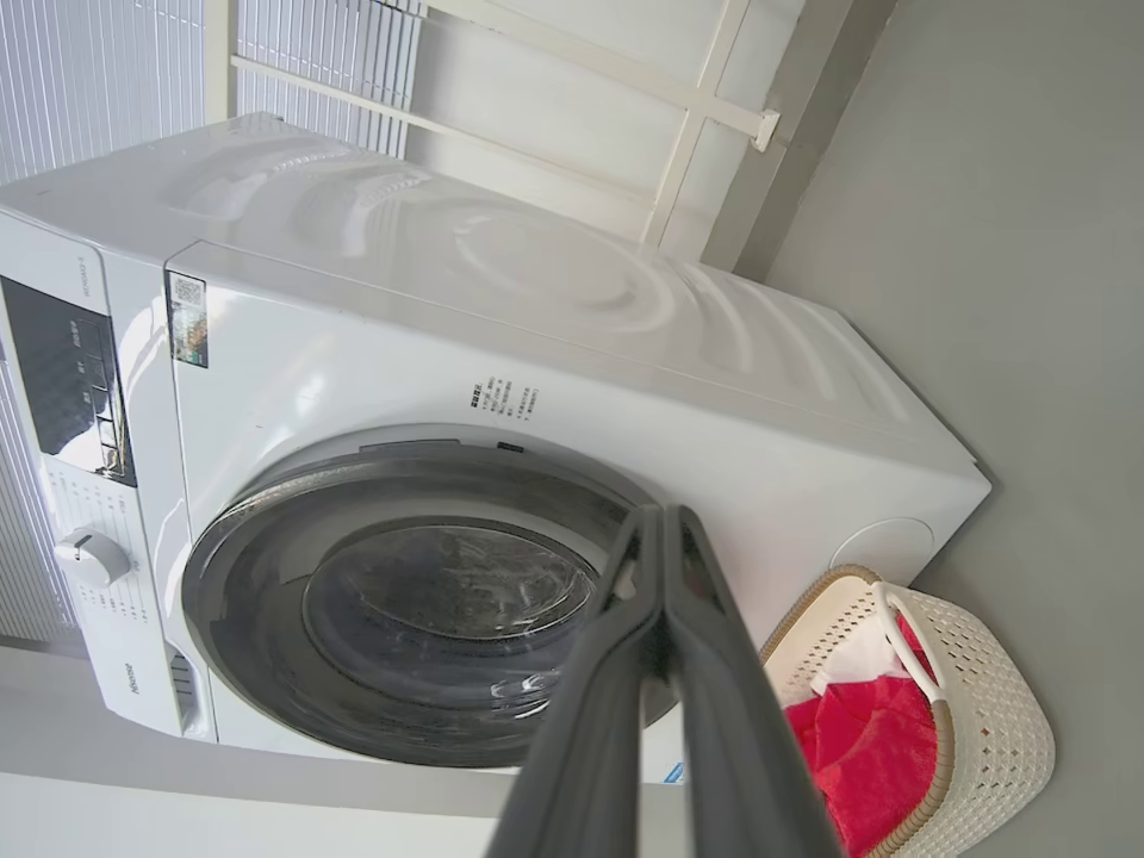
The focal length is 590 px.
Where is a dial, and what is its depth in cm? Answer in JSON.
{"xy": [89, 555], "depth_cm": 49.4}
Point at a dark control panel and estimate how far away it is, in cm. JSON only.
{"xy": [67, 380], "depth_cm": 42.2}
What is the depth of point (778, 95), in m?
1.134
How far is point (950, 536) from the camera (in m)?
0.599
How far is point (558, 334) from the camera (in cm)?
47.3
